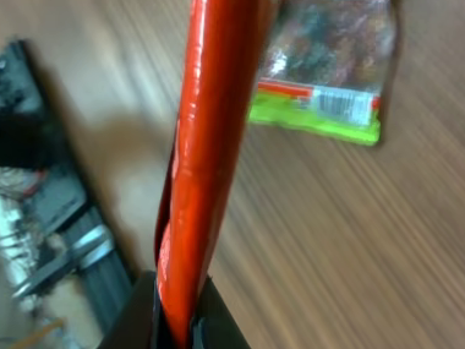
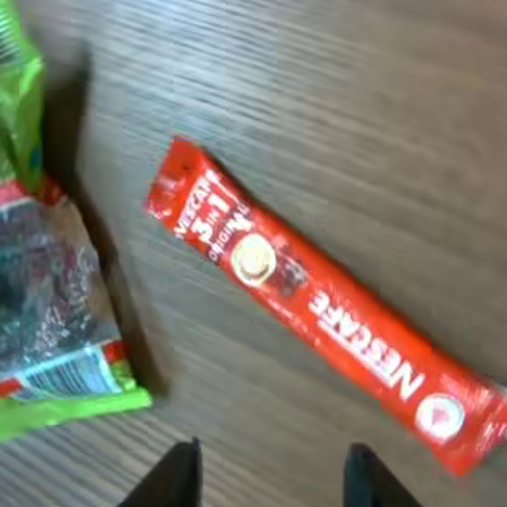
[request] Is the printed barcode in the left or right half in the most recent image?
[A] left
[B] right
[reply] [A] left
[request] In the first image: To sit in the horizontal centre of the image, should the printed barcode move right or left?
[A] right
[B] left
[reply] [B] left
